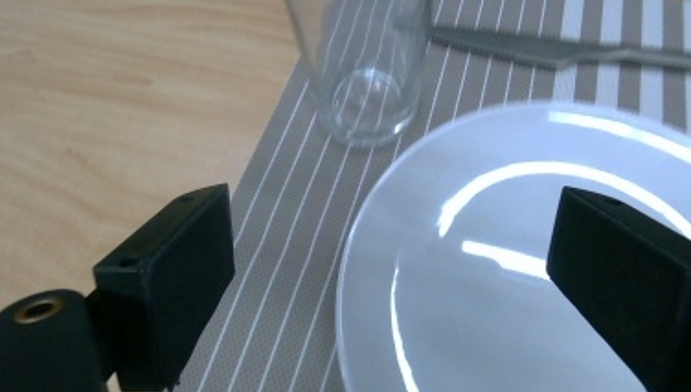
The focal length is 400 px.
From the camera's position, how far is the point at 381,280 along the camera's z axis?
0.580 ft

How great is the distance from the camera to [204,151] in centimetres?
22.8

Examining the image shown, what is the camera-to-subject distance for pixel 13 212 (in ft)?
0.732

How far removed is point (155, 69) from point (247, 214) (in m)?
0.128

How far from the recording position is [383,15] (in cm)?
15.0

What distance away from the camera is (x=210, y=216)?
8.5cm

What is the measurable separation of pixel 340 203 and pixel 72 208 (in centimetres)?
14.9

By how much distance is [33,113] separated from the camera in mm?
252

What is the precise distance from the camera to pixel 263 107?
0.778 feet

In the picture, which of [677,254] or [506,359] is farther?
[506,359]

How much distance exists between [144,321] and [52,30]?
0.313 m

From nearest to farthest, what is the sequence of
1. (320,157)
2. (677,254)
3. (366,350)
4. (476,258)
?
(677,254) → (366,350) → (476,258) → (320,157)

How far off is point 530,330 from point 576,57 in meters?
0.157

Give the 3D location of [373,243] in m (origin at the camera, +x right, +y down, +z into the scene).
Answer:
(0.013, 0.021, 0.180)

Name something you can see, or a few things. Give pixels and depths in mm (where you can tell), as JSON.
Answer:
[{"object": "white plate", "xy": [513, 335], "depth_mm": 171}, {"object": "glass", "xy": [361, 52]}]

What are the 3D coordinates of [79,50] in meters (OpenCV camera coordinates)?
(-0.182, -0.100, 0.272)

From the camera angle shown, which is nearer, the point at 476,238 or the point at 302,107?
the point at 476,238

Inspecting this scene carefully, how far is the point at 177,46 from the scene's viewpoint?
26.5 cm
